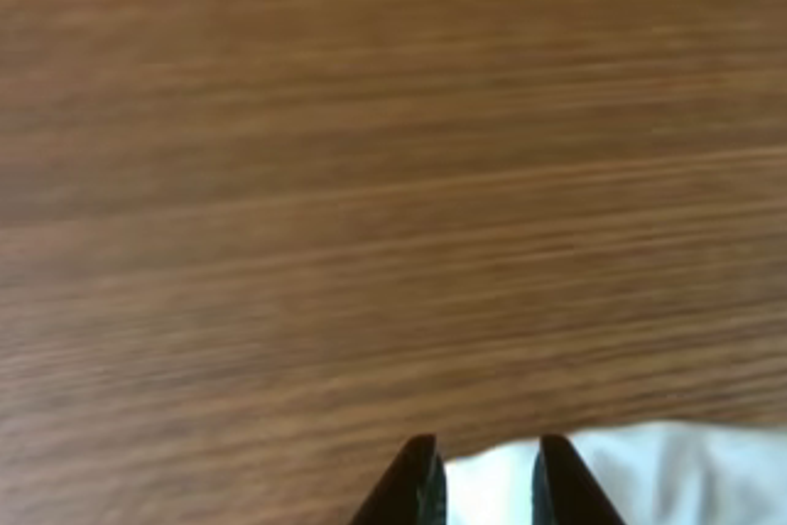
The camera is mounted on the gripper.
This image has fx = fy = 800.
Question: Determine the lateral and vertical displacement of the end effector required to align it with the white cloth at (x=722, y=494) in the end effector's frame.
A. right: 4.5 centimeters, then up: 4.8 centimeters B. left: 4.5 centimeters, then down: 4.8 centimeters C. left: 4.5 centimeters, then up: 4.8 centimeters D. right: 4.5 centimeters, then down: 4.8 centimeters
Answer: D. right: 4.5 centimeters, then down: 4.8 centimeters

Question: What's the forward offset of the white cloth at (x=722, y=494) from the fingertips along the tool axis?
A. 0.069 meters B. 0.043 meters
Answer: B. 0.043 meters

